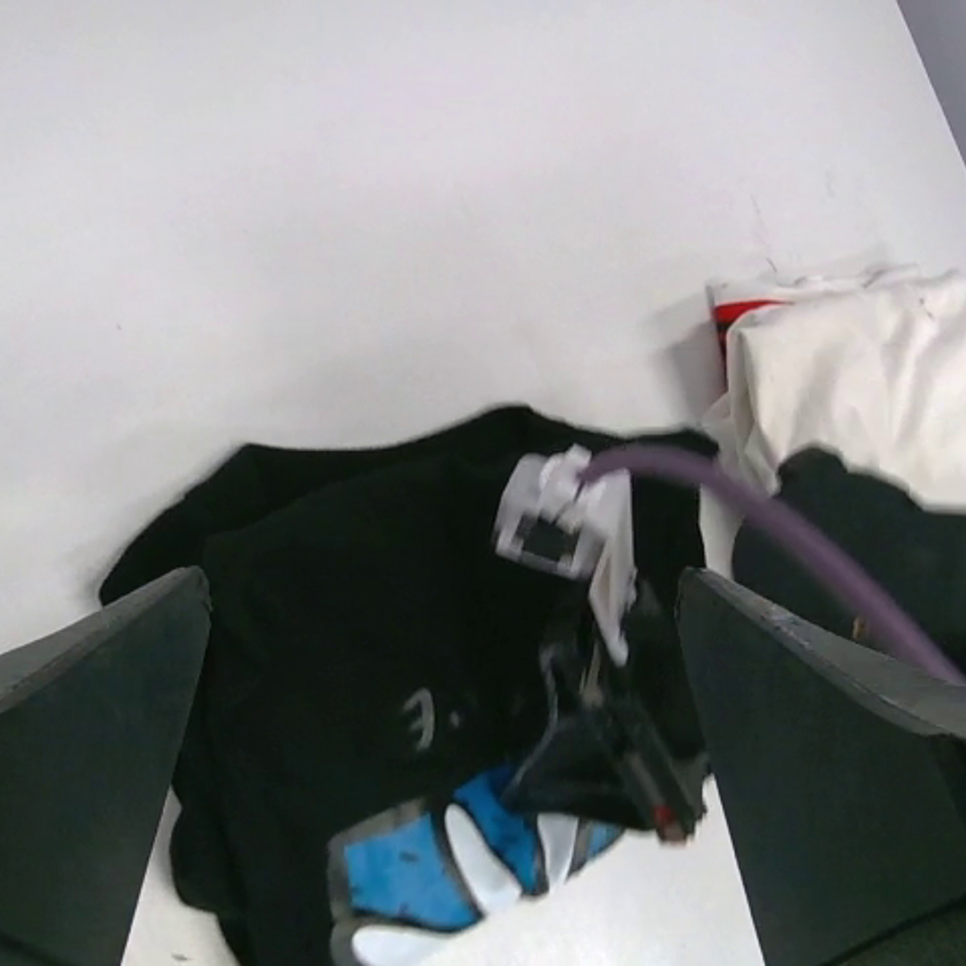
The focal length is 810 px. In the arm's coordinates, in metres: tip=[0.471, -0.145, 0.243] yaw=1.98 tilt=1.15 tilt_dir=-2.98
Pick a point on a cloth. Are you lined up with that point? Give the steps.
Cloth: at (371, 703)
Where the gripper would land if it went straight down: (180, 632)
Error right in the picture ≈ 0.082 m
Error up in the picture ≈ -0.031 m
Picture right, in the arm's axes = (cos(yaw), sin(yaw)) = (cos(1.98), sin(1.98)) = (-0.398, 0.917)
Picture up, in the arm's axes = (-sin(yaw), cos(yaw)) = (-0.917, -0.398)
Move = error right × picture right + error up × picture up = 0.082 × (-0.398, 0.917) + (-0.031) × (-0.917, -0.398) = (-0.004, 0.088) m
Target = tip + move = (0.471, -0.145) + (-0.004, 0.088) = (0.467, -0.057) m
Length of the move = √((-0.004)² + 0.088²) = 0.088 m
Lined up (within 0.02 m)? 0.088 ≥ 0.02, so no
